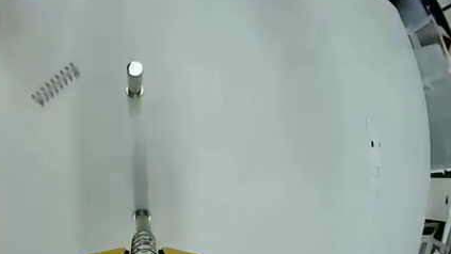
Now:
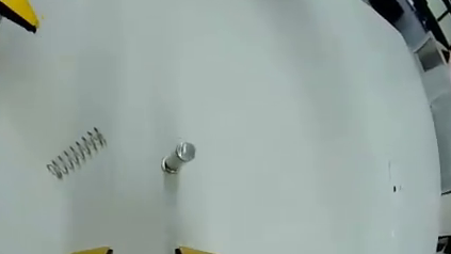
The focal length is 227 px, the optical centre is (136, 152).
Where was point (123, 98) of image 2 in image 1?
[95, 39]
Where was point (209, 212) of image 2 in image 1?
[168, 132]
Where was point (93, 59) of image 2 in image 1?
[72, 10]
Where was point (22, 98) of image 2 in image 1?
[13, 46]
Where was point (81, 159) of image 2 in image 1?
[59, 88]
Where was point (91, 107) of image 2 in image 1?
[68, 47]
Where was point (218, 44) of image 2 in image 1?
out of view
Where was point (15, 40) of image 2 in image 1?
[7, 0]
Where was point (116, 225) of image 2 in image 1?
[87, 142]
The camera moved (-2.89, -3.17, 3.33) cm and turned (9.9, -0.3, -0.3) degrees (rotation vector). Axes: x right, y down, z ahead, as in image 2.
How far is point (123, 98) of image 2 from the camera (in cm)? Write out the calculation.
In image 1: (95, 39)
Lens distortion: too large to triangulate
Estimated depth ≈ 19.5 cm
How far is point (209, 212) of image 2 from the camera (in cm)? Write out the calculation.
In image 1: (168, 132)
Lens distortion: too large to triangulate
Estimated depth ≈ 17.4 cm
